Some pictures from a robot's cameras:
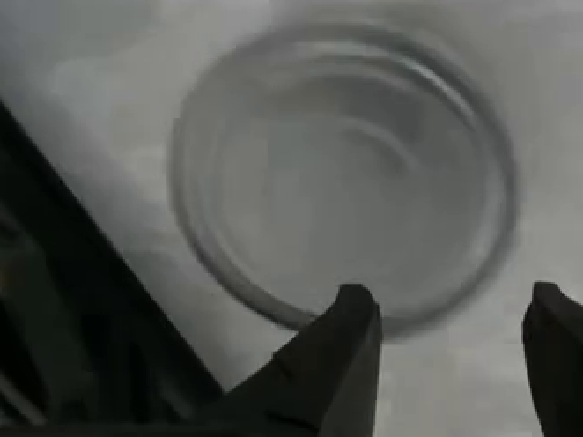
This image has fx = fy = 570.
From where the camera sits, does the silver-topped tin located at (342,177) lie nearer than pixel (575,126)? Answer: Nope.
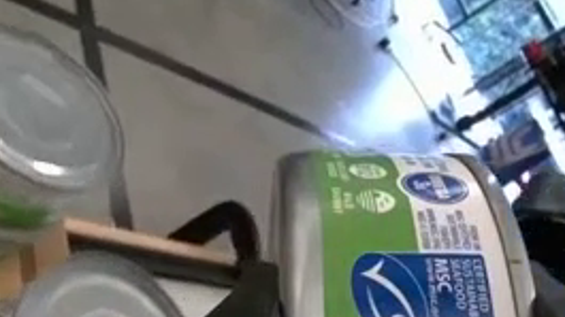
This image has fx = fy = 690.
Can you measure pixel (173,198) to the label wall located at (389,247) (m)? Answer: About 2.096m.
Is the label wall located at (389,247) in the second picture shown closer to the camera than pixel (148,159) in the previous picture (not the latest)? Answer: Yep.
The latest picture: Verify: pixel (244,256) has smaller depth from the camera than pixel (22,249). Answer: Nope.
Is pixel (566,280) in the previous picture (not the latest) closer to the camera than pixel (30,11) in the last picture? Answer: Yep.
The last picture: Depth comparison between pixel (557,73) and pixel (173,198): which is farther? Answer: Pixel (557,73).
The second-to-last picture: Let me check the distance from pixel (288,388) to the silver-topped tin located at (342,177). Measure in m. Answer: About 0.132m.
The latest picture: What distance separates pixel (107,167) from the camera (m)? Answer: About 0.316m.
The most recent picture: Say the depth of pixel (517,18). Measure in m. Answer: About 4.382m.
